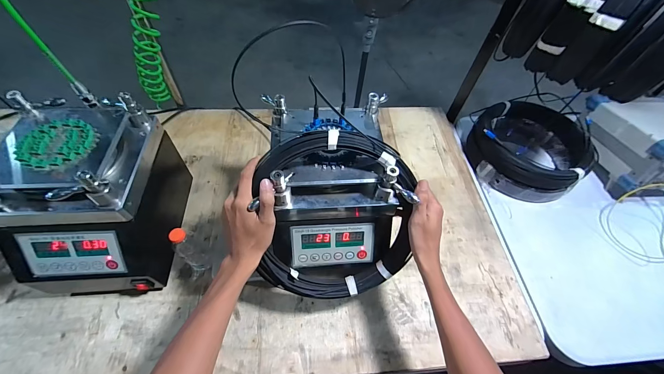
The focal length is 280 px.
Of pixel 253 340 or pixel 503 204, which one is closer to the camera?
pixel 253 340

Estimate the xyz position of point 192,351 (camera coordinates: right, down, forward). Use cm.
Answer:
(-16.7, 19.7, 33.6)

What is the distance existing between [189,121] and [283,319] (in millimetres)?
664

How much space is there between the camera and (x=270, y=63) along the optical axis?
96.86 inches

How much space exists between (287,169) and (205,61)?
2304 millimetres

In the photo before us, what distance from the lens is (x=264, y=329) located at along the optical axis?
22.26 inches

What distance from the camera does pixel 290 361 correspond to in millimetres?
537

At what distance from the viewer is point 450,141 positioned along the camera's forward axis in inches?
34.74

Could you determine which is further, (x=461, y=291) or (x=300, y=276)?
(x=461, y=291)

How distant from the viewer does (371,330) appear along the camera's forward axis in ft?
1.88

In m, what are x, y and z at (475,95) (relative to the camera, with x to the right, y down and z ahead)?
(1.062, -0.675, 2.072)

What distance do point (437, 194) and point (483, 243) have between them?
0.558ft

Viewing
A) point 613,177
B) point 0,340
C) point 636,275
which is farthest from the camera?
point 613,177

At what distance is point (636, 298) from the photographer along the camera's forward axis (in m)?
0.70

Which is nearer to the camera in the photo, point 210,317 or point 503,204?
point 210,317

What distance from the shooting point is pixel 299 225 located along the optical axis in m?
0.49

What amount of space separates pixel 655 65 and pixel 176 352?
0.89 metres

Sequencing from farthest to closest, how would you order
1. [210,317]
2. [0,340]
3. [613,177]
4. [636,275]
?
1. [613,177]
2. [636,275]
3. [0,340]
4. [210,317]

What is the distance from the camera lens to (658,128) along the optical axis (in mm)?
918

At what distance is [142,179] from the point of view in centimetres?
49.8

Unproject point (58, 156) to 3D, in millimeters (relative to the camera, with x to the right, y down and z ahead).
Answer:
(-422, -47, 431)

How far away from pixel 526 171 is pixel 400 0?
1.00 metres

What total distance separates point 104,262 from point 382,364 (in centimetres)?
54.4
